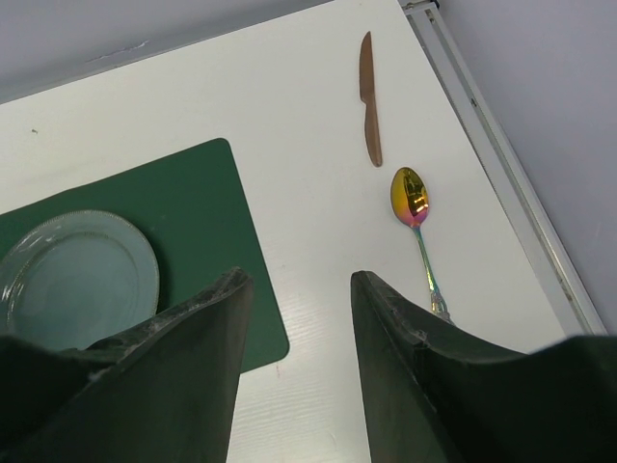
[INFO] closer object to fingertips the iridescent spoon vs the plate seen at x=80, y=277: The iridescent spoon
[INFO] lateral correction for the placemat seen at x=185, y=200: Left
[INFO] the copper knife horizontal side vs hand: Right
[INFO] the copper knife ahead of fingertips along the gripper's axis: 16.5 inches
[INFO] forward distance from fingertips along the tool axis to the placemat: 10.2 inches
